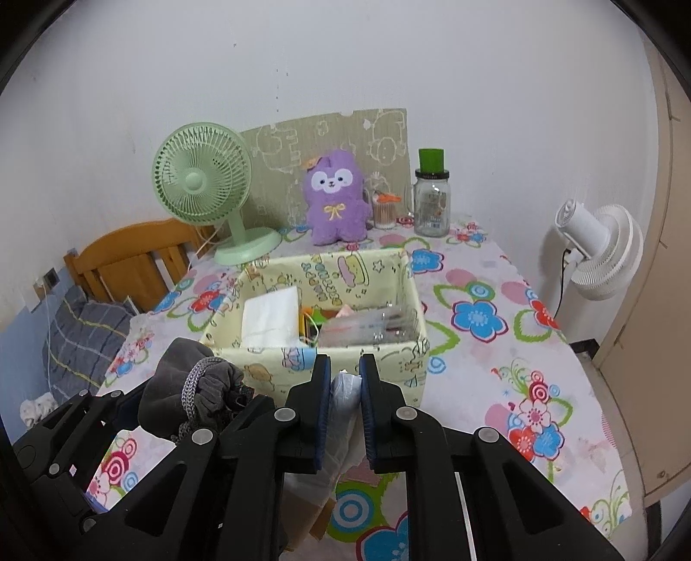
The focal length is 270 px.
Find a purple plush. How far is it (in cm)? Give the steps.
Pixel: (337, 199)
Edge pixels: (305, 201), (362, 193)
Apparent size = √((362 - 305)² + (201 - 193)²) = 58 px
Physical size ≈ 12.4 cm
Depth = focal length · physical size / apparent size = 270 · 12.4 / 58 = 57.7 cm
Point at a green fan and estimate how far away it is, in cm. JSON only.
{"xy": [202, 185], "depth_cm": 40.9}
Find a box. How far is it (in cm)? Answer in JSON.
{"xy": [276, 362], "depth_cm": 19.4}
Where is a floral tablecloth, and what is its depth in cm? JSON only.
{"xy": [483, 358], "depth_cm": 27.3}
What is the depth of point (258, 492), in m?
0.047
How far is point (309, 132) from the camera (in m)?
0.548
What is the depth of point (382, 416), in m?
0.077
